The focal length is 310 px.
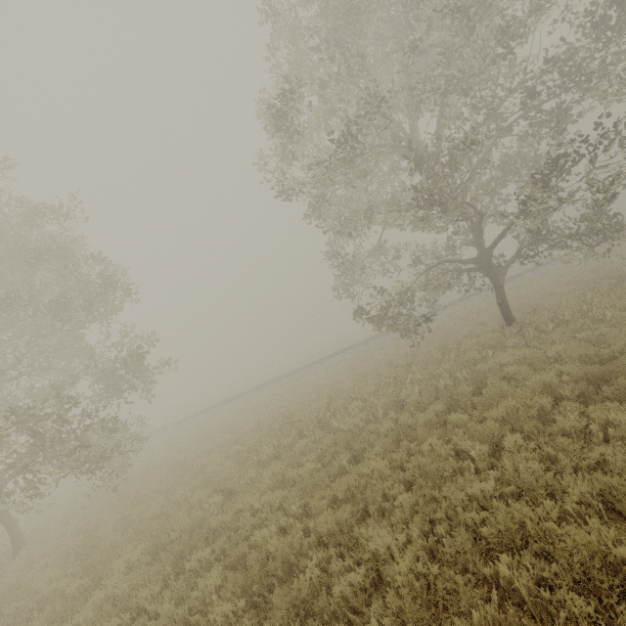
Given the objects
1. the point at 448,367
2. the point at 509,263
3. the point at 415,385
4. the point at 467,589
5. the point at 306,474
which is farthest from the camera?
the point at 509,263

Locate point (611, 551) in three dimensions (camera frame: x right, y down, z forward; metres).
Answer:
(3.01, 2.40, 3.15)

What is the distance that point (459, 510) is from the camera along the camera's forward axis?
15.4ft

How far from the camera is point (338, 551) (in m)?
5.37

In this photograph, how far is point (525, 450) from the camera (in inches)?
229

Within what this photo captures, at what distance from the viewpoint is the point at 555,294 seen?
16.9 metres

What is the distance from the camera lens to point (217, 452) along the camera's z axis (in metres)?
14.8

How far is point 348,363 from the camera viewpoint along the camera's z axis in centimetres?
2381

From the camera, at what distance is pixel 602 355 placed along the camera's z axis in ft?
26.4

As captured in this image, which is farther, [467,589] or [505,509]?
[505,509]

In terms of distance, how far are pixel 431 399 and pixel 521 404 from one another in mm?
2946

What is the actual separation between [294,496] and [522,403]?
5.72m

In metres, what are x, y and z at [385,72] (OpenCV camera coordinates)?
(3.26, -10.73, 13.98)

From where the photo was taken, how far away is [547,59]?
936 cm

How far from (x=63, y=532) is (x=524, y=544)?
56.4ft

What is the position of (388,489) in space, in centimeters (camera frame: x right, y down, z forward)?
(155, 360, 638)

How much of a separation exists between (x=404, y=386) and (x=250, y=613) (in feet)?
25.7

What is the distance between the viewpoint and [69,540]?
11422mm

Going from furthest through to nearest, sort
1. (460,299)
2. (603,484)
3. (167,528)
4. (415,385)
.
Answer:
(460,299) → (415,385) → (167,528) → (603,484)

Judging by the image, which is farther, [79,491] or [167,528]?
[79,491]

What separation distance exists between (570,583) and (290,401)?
15.2 m

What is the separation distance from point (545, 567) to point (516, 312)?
14.0m
